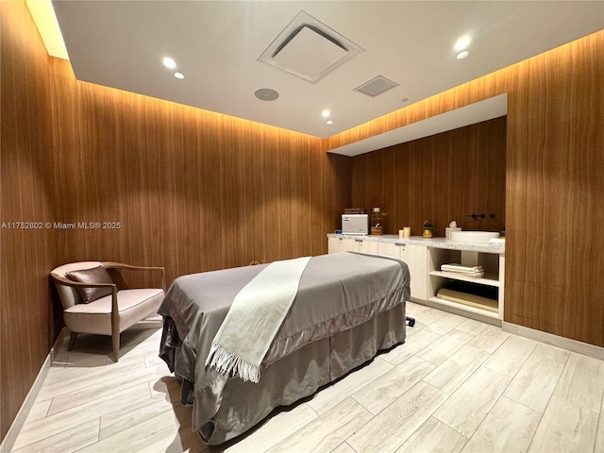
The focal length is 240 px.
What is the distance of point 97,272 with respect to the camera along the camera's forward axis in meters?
2.40

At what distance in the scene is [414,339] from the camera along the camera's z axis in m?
2.38

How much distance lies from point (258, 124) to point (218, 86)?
1.29m

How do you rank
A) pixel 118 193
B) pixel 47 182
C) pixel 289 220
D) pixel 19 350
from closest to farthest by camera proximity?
pixel 19 350 < pixel 47 182 < pixel 118 193 < pixel 289 220

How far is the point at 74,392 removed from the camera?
5.62 ft

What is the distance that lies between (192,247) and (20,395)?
1861 mm

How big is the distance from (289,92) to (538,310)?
3.26m

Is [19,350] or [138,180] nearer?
[19,350]

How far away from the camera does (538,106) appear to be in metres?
2.19

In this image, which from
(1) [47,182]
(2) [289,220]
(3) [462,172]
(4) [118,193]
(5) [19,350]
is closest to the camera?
(5) [19,350]

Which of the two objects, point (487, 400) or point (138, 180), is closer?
point (487, 400)

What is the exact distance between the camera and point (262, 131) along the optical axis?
12.1 ft

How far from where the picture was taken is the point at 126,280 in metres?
2.76

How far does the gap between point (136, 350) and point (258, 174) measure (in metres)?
2.58

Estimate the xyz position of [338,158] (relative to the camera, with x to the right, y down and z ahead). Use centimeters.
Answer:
(70, -132, 459)

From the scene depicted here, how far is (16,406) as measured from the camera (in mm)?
1409

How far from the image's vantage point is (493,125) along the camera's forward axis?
296 centimetres

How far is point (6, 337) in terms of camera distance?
4.41ft

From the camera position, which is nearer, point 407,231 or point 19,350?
point 19,350

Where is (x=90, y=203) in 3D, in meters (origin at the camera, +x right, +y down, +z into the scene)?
(-2.27, -0.25, 2.55)

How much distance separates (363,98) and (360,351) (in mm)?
2573

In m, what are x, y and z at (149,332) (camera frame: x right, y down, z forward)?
(-1.67, 1.16, 2.61)

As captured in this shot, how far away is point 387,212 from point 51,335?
446 centimetres
